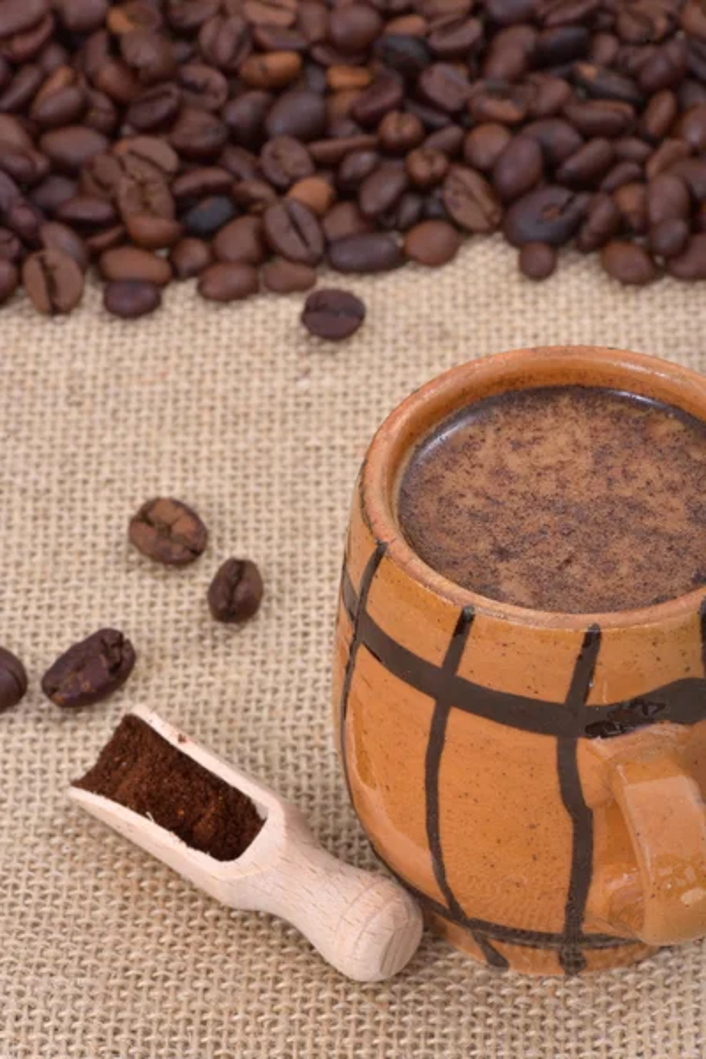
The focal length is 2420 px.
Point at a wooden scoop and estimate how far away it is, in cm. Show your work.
Position in the image: (281, 874)
Edge pixels: (69, 789), (412, 952)
Apparent span = sqrt((412 - 69)^2 + (952 - 789)^2) = 380 px
Actual span ≈ 4.6 cm
Depth = focal length * actual span / apparent span = 2420 * 4.6 / 380 = 29.3 cm
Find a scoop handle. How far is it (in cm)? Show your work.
Position in the image: (345, 909)
Edge pixels: (279, 863), (408, 959)
Apparent span = sqrt((408 - 279)^2 + (959 - 863)^2) = 161 px
Actual span ≈ 1.9 cm
Depth = focal length * actual span / apparent span = 2420 * 1.9 / 161 = 28.6 cm
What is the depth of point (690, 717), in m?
0.262
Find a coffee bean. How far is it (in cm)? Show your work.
Position in the image: (90, 669)
Edge pixels: (48, 698), (129, 643)
Apparent span = sqrt((129 - 48)^2 + (698 - 643)^2) = 98 px
Actual span ≈ 1.4 cm
Depth = focal length * actual span / apparent span = 2420 * 1.4 / 98 = 34.6 cm
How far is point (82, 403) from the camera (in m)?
0.388
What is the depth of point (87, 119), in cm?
41.7
